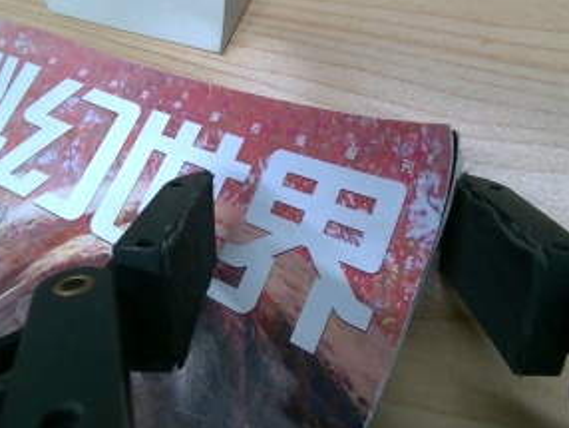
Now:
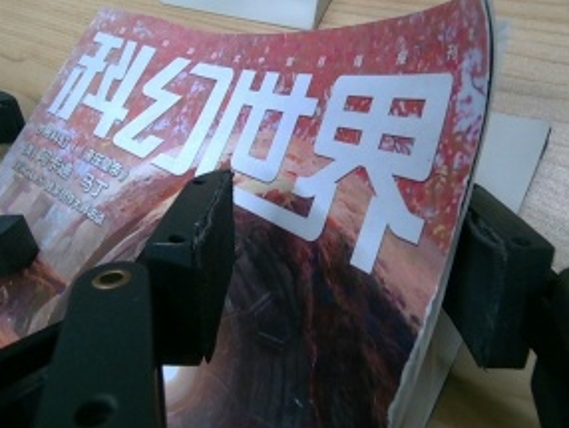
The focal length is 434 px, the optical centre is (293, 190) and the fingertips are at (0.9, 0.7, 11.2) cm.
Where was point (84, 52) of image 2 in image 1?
out of view
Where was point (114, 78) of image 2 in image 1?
out of view
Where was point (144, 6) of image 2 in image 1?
[30, 15]
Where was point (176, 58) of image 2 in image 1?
[64, 79]
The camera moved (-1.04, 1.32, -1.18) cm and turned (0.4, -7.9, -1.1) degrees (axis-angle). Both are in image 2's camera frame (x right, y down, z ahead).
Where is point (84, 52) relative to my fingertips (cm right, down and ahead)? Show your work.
Match in image 1: out of view, so can't triangulate
Estimated depth: about 18.4 cm
Right of the camera = (x - centre x) * depth / focal length = (84 - 293) * 18.4 / 434 = -8.9 cm
Down from the camera = (y - centre y) * depth / focal length = (52 - 190) * 18.4 / 434 = -5.9 cm
From the fingertips = (right, down, depth) - fingertips = (-8.9, -5.9, 18.4) - (0.9, 0.7, 11.2) = (-9.8, -6.6, 7.2) cm
Would the fingertips close on that exact spot? no
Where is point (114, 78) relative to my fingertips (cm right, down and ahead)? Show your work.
Match in image 1: out of view, so can't triangulate
Estimated depth: about 17.2 cm
Right of the camera = (x - centre x) * depth / focal length = (114 - 293) * 17.2 / 434 = -7.1 cm
Down from the camera = (y - centre y) * depth / focal length = (78 - 190) * 17.2 / 434 = -4.4 cm
From the fingertips = (right, down, depth) - fingertips = (-7.1, -4.4, 17.2) - (0.9, 0.7, 11.2) = (-8.0, -5.1, 6.0) cm
Would the fingertips close on that exact spot? no
